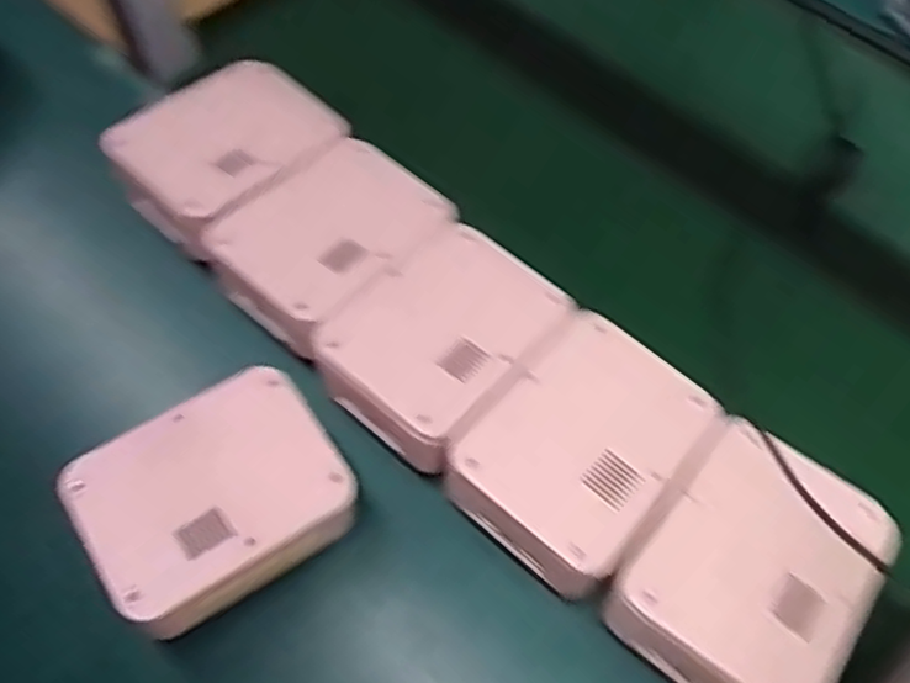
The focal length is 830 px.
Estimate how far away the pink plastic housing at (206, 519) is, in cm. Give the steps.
Opposite edges: (94, 568), (333, 443)
True size ≈ 14.5 cm
Size in the image = √((333 − 94)² + (568 − 443)²) = 270 px
Distance = focal length × true size ÷ size in the image = 830 × 14.5 ÷ 270 = 44.6 cm
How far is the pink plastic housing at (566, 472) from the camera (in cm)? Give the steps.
Opposite edges: (658, 356), (497, 542)
True size ≈ 13.3 cm
Size in the image = √((658 − 497)² + (542 − 356)²) = 246 px
Distance = focal length × true size ÷ size in the image = 830 × 13.3 ÷ 246 = 44.9 cm
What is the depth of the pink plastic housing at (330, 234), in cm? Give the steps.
Opposite edges: (242, 309), (396, 161)
True size ≈ 13.0 cm
Size in the image = √((396 − 242)² + (309 − 161)²) = 214 px
Distance = focal length × true size ÷ size in the image = 830 × 13.0 ÷ 214 = 50.4 cm
